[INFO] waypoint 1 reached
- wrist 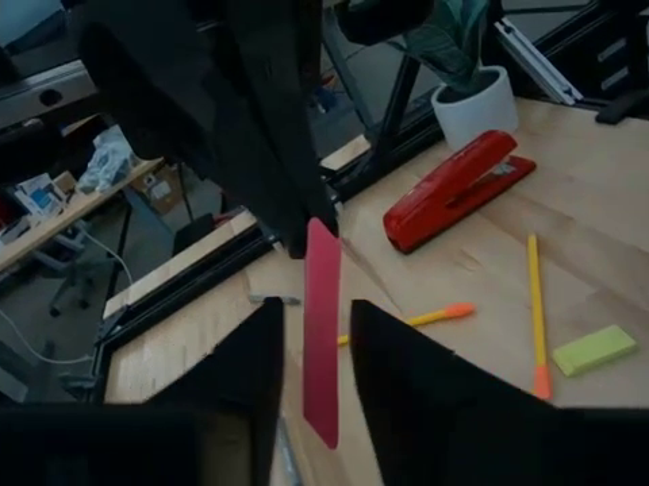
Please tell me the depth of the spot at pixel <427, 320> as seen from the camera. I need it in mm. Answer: 417 millimeters
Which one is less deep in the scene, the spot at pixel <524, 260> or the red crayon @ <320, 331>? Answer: the red crayon @ <320, 331>
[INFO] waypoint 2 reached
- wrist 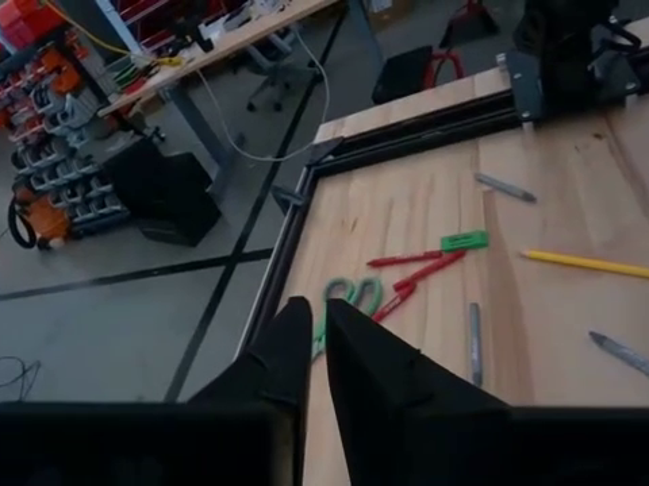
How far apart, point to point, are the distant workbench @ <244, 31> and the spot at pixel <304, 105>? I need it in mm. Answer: 1003 millimeters
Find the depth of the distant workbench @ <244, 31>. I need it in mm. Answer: 2130 millimeters
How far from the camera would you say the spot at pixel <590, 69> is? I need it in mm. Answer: 540 millimeters
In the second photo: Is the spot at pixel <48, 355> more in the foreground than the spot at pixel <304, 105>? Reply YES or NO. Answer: YES
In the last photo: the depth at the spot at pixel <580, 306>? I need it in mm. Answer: 395 millimeters
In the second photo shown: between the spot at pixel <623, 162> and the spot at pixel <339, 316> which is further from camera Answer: the spot at pixel <623, 162>
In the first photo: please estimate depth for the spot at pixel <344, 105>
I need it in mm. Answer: 2852 millimeters
